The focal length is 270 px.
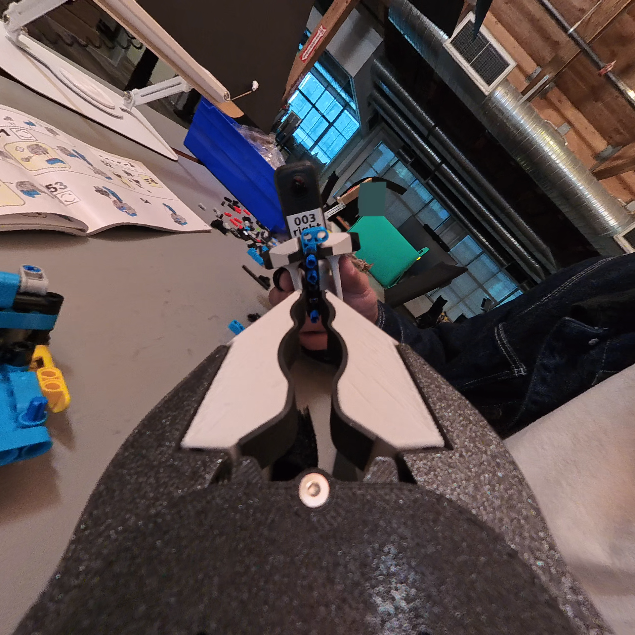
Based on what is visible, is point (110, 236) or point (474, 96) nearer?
point (110, 236)

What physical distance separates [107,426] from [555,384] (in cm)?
38.6

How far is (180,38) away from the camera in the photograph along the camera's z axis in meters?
0.336

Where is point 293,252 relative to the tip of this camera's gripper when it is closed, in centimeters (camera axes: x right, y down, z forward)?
(-1.4, -2.4, 0.6)

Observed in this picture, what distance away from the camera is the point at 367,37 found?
4.520 m

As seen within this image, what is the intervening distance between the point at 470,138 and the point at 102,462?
5738mm

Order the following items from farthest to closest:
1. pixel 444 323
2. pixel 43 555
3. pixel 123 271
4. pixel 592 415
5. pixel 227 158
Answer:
pixel 227 158 → pixel 444 323 → pixel 592 415 → pixel 123 271 → pixel 43 555

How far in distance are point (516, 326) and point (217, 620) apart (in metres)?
0.401

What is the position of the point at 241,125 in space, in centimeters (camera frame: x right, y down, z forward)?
(-17.7, -44.5, 61.7)

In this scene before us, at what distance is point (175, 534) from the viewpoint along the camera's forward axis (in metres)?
0.046

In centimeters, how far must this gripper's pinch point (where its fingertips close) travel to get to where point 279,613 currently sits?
12.8

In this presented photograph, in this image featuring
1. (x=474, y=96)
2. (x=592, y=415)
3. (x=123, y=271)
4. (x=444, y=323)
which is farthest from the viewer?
(x=474, y=96)

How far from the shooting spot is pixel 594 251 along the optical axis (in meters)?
3.966

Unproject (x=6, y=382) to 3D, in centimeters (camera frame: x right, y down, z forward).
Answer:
(-12.4, 2.6, 10.6)

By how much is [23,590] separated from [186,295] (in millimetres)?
195

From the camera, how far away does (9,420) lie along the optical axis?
0.096 metres

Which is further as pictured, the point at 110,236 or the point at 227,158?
the point at 227,158

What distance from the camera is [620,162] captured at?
8.970ft

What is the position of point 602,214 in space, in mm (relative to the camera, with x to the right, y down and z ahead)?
(3020, -1095, 2824)

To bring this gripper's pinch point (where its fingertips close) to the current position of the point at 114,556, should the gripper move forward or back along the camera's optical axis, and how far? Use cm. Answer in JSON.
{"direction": "back", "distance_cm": 11.0}

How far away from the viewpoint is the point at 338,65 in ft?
15.778

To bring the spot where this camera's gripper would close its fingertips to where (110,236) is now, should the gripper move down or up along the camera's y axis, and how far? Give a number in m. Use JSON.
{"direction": "up", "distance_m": 0.055}

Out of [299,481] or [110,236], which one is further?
[110,236]

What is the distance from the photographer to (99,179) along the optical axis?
24.6cm

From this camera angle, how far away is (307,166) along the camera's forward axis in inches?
10.58

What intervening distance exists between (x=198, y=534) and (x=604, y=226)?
14.153 ft

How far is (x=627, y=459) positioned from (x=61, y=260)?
45.7cm
